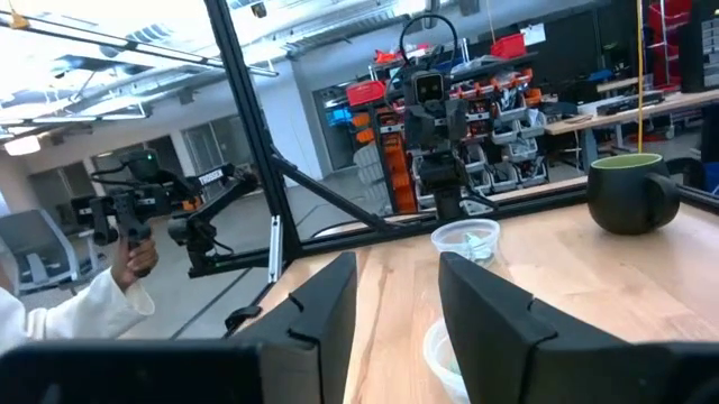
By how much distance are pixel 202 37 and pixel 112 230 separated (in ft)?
14.260

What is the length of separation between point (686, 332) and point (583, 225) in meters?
0.294

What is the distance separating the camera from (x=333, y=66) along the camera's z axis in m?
5.226

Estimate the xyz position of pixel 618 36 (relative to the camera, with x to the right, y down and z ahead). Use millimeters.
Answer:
(2916, -1903, 4084)

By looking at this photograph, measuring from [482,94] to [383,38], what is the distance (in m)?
3.399

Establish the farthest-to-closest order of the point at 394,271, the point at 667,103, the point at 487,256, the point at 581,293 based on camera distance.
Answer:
the point at 667,103, the point at 394,271, the point at 487,256, the point at 581,293

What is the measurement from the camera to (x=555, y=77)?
166.00 inches

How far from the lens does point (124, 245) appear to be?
667 mm

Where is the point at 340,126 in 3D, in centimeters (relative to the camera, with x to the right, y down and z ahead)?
(-29.4, -114.7, 536.1)

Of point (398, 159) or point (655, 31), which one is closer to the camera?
point (398, 159)

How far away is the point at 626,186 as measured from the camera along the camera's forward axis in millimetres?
500

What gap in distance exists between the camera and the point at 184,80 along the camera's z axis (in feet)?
16.401

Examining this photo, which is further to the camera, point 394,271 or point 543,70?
point 543,70

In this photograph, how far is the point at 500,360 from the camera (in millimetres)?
69

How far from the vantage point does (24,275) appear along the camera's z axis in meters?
2.504

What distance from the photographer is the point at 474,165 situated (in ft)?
7.593

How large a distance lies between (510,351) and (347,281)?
0.120ft

